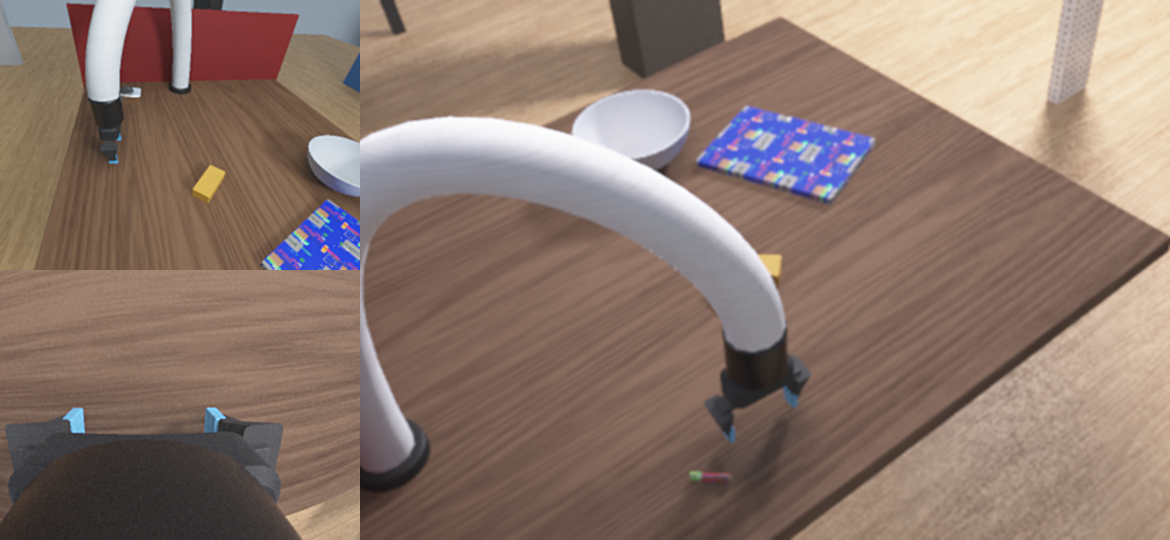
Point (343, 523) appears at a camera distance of 119.8 cm.
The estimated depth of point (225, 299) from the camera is 14.6 cm.
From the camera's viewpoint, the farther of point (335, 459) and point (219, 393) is point (335, 459).
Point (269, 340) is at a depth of 15.7 cm.
